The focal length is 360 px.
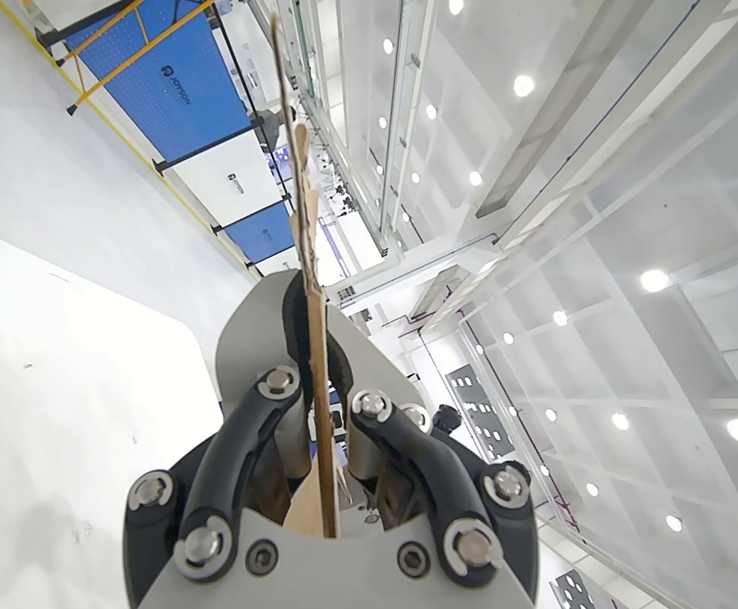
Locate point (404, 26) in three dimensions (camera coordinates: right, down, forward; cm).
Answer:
(42.7, -333.7, 426.1)

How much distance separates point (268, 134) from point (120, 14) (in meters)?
1.70

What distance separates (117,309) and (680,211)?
4071 millimetres

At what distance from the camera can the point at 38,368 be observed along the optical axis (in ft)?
1.04

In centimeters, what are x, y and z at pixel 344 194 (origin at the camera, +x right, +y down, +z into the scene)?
(-47.5, -212.5, 690.5)

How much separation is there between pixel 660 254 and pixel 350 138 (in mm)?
5455

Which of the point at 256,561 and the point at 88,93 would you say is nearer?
the point at 256,561

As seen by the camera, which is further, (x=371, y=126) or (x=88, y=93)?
(x=371, y=126)

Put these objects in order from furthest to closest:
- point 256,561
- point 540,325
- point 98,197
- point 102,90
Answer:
1. point 540,325
2. point 102,90
3. point 98,197
4. point 256,561

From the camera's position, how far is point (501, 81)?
3882 mm

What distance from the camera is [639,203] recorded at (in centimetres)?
342.4

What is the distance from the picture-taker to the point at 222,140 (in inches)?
133.03

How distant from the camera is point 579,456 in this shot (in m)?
5.76

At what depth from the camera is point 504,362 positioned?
22.677 ft

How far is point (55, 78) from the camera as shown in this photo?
6.495 feet

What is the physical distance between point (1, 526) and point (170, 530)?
30.4cm

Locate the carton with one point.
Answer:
[307,219]

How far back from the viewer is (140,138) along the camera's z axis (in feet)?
9.79
